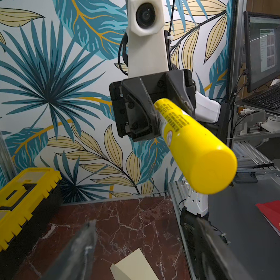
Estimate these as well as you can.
With respect to the fingers, the glue stick at pixel (193, 143) is located on the right.
The along-axis distance from the fingertips to the glue stick at pixel (193, 143) works out to 0.012 m.
